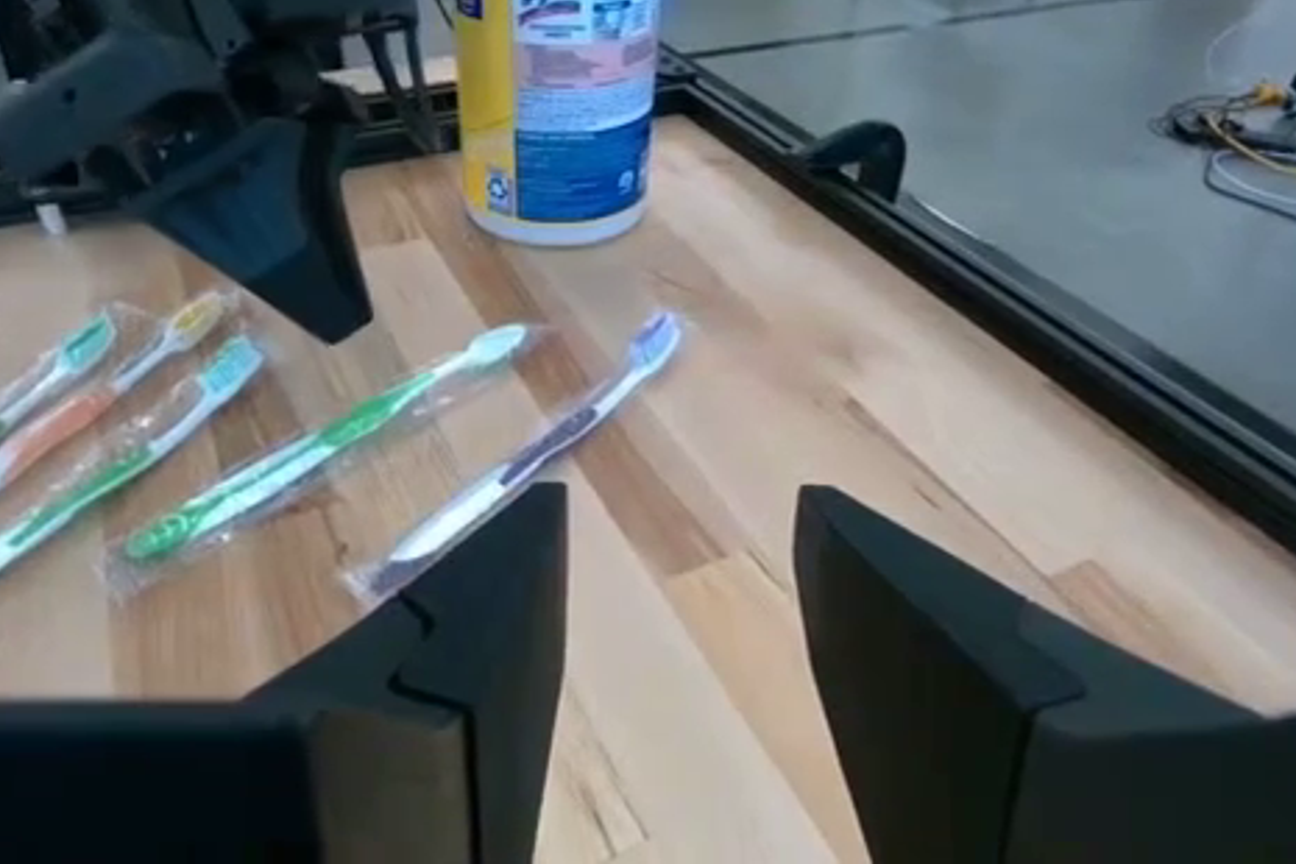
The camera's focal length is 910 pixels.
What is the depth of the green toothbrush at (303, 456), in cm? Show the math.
Physical size ≈ 19.0 cm
Edge pixels: (128, 558), (526, 328)
Size in the image = √((526 − 128)² + (558 − 328)²) = 460 px
Depth = focal length × physical size / size in the image = 910 × 19.0 / 460 = 37.6 cm
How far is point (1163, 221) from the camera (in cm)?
245.1
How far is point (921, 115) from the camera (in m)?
2.982
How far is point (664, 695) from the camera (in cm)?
28.6
